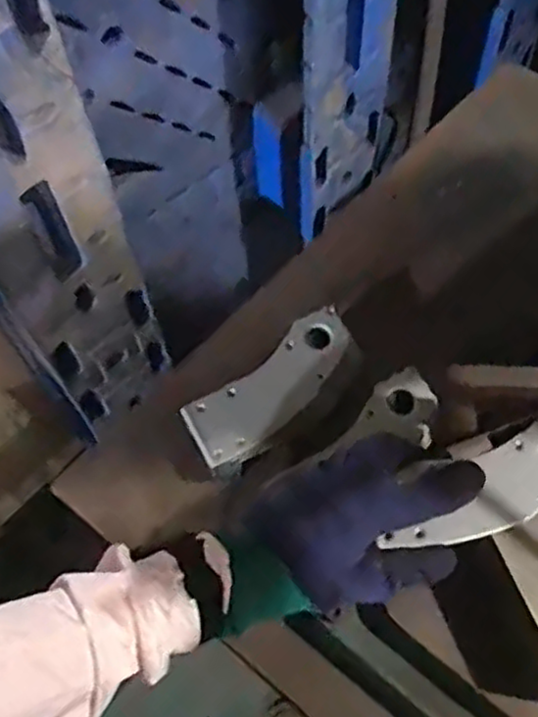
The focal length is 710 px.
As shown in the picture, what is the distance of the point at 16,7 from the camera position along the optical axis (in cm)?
54.1

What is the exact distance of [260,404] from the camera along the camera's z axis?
0.633 meters

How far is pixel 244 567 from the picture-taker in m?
0.444

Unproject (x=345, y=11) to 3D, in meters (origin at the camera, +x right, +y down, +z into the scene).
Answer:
(0.088, -0.387, 0.807)

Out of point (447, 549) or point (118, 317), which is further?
point (118, 317)

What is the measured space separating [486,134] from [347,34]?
203mm

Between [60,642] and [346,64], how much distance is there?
73.4 centimetres

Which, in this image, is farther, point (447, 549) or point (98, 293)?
point (98, 293)

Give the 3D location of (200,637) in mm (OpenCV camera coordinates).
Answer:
(-41, 171, 431)

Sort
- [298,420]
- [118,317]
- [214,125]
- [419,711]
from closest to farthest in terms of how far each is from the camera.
[419,711] → [298,420] → [118,317] → [214,125]

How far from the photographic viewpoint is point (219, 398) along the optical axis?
2.078 ft

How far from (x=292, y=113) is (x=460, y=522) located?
72.7 cm

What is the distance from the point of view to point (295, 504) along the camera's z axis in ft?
1.492

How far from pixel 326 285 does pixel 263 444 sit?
207mm

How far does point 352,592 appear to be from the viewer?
0.448m

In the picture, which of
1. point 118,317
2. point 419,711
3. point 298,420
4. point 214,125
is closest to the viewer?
point 419,711

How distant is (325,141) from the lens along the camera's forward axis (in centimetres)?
93.6

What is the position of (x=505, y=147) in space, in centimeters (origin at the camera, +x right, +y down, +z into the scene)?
(29.1, -25.8, 85.5)

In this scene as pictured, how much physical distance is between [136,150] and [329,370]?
16.27 inches

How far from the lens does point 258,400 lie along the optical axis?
2.080 feet

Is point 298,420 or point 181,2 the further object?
point 181,2

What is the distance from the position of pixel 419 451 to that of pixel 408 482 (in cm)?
2.3

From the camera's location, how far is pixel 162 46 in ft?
2.649
